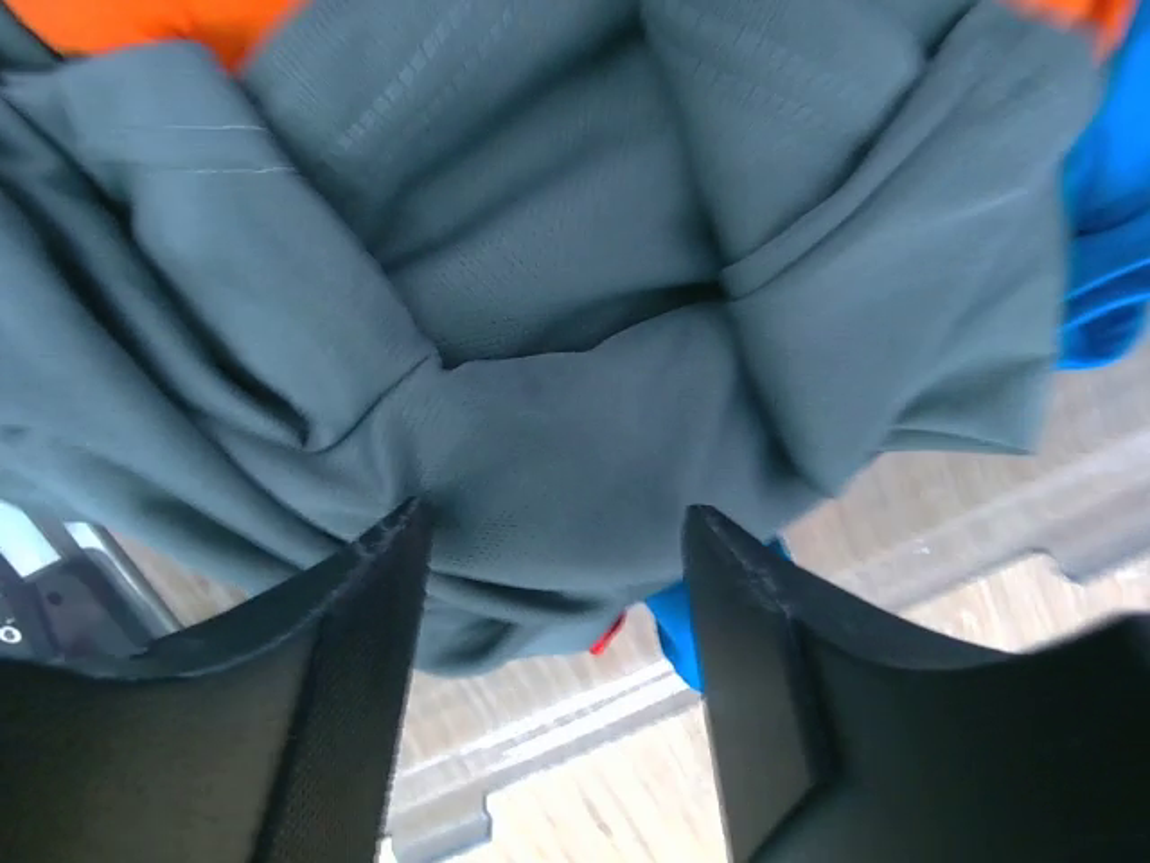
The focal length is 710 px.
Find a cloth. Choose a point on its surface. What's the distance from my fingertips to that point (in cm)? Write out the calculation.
Where the fingertips would meet: at (560, 522), depth ~ 14.9 cm
Cloth: at (1107, 166), depth ~ 19.1 cm
Ahead = object depth - fingertip depth = 19.1 - 14.9 = 4.2 cm
Right of the fingertips ~ 14.9 cm
Down from the fingertips ~ -9.2 cm
Distance = sqrt(ahead**2 + right**2 + down**2) = sqrt(4.2**2 + 14.9**2 + (-9.2)**2) = 18.0 cm
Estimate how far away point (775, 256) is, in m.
0.14
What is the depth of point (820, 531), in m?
0.29
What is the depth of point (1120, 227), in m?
0.20
